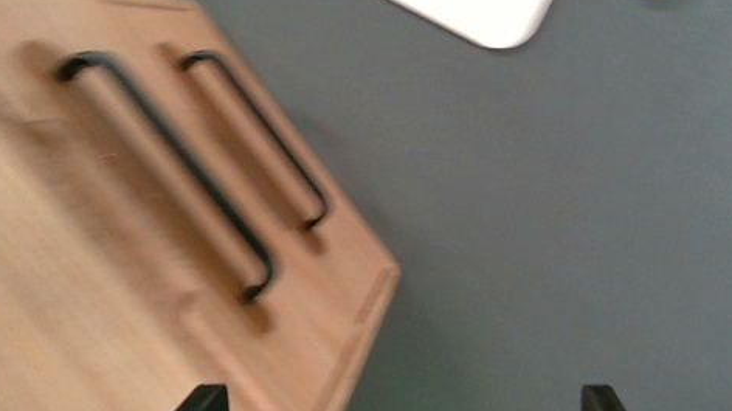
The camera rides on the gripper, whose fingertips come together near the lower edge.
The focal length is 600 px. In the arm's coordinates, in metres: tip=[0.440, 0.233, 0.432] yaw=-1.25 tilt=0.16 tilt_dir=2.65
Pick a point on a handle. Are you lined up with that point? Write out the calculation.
Handle: pixel (76, 62)
Where the gripper would land: (480, 137)
Offset right in the image ≈ -0.203 m
Offset up in the image ≈ 0.086 m
Image right, in the arm's axes = (cos(yaw), sin(yaw)) = (cos(-1.25), sin(-1.25)) = (0.315, -0.949)
Image up, in the arm's axes = (-sin(yaw), cos(yaw)) = (0.949, 0.315)
Move = offset right * image right + offset up * image up = -0.203 * (0.315, -0.949) + 0.086 * (0.949, 0.315) = (0.018, 0.220) m
New position = tip + move = (0.440, 0.233) + (0.018, 0.220) = (0.458, 0.453) m
Length of the move = sqrt(0.018^2 + 0.220^2) = 0.221 m
Lined up (within 0.02 m)? 0.221 >= 0.02, so no
